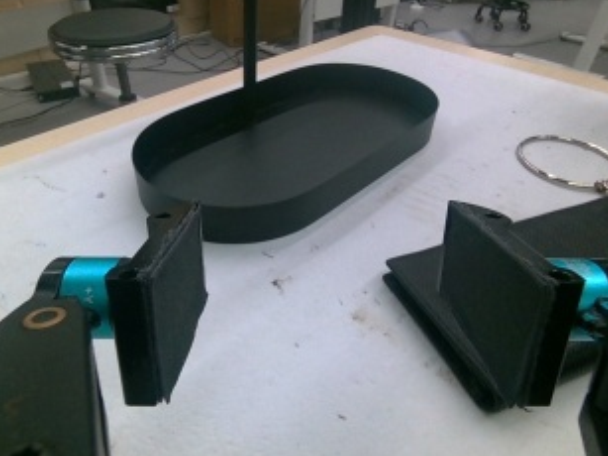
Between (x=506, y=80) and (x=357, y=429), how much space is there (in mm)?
490

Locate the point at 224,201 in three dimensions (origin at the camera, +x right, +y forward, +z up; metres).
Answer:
(-0.058, 0.313, 0.020)

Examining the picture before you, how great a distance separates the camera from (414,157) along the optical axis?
1.229ft

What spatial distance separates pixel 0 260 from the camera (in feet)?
0.841

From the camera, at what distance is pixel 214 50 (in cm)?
248.4

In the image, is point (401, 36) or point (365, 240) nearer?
point (365, 240)

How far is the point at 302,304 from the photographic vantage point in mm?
243

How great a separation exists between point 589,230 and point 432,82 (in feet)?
0.959

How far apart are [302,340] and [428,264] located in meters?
0.087

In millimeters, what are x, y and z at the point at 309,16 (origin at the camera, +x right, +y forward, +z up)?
(29, 2170, 1067)

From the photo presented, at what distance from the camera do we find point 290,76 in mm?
439

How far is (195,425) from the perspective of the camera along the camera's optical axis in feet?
0.610

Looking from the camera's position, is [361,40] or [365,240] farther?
[361,40]

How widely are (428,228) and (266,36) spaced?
257.2 centimetres

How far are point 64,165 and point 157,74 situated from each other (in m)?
2.063

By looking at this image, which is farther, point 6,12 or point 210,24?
point 210,24

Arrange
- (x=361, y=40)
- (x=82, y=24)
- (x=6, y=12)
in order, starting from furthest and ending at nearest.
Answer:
1. (x=6, y=12)
2. (x=82, y=24)
3. (x=361, y=40)

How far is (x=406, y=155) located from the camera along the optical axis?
1.205ft

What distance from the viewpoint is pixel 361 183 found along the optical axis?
12.84 inches

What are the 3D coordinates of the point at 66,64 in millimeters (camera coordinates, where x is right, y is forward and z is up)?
(-1167, 2048, 803)

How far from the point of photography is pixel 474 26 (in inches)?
120.44

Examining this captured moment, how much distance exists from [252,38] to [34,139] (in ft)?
0.759

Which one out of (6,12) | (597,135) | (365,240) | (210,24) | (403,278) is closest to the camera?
(403,278)
